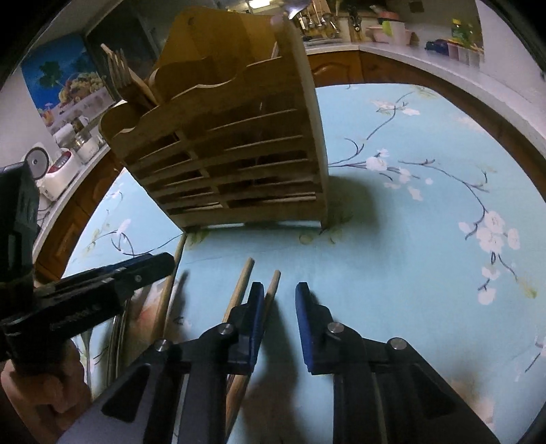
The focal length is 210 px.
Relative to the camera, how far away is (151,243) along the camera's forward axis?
0.20 metres

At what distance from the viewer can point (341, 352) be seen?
0.227ft

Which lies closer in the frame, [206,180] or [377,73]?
[206,180]

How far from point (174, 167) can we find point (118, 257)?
0.17 metres

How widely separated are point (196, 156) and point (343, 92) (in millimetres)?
332

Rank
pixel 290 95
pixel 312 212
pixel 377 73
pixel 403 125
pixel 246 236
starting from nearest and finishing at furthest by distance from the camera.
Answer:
pixel 290 95
pixel 312 212
pixel 246 236
pixel 403 125
pixel 377 73

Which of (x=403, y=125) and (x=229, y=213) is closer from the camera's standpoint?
(x=229, y=213)

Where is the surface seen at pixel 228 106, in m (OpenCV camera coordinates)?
(-0.024, -0.063, 0.088)

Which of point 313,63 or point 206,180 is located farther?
point 313,63

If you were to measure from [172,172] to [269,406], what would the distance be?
0.16 metres

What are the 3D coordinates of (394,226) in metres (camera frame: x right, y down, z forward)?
(0.083, -0.005, 0.133)

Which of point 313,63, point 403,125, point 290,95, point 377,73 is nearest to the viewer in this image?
point 290,95

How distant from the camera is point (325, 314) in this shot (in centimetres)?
9.4

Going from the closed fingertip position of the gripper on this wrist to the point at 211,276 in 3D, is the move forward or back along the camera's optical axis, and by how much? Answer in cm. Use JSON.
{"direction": "forward", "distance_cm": 2.5}

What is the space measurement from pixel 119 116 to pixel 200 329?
173mm

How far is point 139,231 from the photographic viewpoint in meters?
0.23

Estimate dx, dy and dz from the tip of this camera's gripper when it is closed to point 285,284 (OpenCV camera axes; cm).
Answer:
(0.4, -0.4, 0.5)

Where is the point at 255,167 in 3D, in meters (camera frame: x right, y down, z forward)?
(-0.014, -0.040, 0.121)

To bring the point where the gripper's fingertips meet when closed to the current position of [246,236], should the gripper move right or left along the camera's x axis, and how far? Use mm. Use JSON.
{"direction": "left", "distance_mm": 26}

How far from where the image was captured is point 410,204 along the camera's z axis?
139mm

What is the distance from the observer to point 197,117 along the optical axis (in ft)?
0.31

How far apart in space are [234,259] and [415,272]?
0.421ft

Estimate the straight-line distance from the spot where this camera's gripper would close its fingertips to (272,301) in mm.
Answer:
8

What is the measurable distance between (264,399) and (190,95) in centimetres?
16.8

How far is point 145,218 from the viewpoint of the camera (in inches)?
9.37

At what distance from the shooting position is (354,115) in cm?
24.5

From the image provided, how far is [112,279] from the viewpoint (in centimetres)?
10.5
